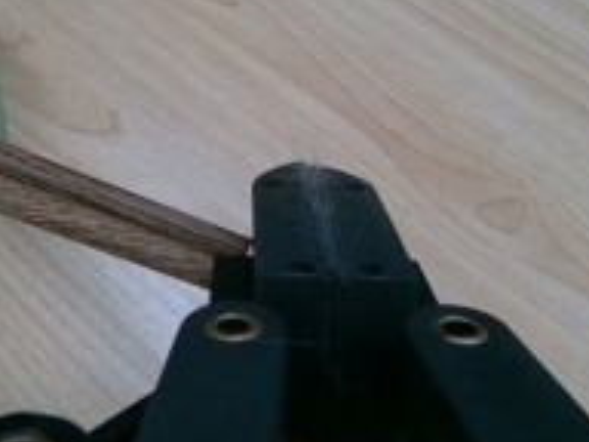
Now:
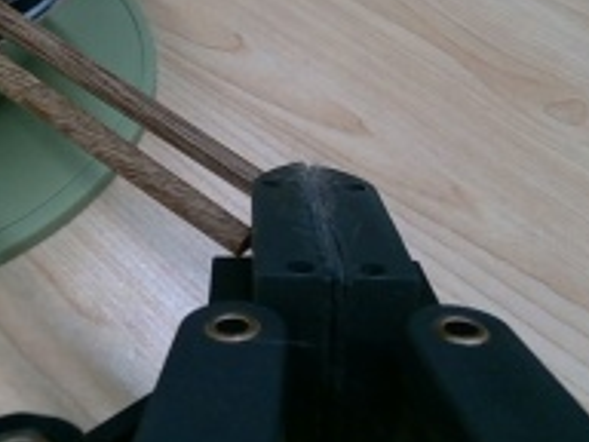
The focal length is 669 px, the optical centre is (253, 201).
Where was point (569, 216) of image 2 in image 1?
hidden
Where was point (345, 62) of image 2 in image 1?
[240, 149]
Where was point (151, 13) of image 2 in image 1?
[11, 82]
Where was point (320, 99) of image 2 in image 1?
[202, 203]
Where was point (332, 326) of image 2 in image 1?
on the gripper
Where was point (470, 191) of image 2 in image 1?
hidden
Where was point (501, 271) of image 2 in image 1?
out of view
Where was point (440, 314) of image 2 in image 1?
on the gripper
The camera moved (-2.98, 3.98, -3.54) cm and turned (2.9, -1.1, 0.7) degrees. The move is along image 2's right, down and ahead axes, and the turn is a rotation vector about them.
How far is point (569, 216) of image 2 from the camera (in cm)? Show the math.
Same point in image 1: hidden, so can't triangulate
Depth by eye: about 18.2 cm
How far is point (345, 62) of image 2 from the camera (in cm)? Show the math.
Same point in image 1: (240, 149)
Lens distortion: small
With the camera's turn undone = (240, 149) rotated by (-2.9, 1.1, -0.7) degrees = (252, 183)
Disparity in y = 183 - 62 = 121 px
Pixels from centre = 183 - 201 = -18 px
Depth = (focal length * move down - pixels from centre * move ahead) / disparity = (669 * 3.98 - (-18) * (-3.54)) / 121 = (2662.62 - 63.72) / 121 = 2598.9 / 121 = 21.5 cm
